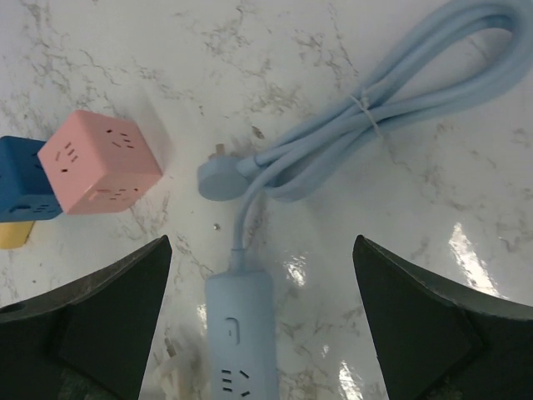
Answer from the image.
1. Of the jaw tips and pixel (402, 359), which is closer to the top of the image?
The jaw tips are closer to the top edge than pixel (402, 359).
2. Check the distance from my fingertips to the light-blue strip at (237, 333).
From the end effector fingertips to the light-blue strip at (237, 333) it is 0.104 m.
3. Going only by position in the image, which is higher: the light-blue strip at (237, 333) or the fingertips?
In the image, the fingertips appear higher than the light-blue strip at (237, 333).
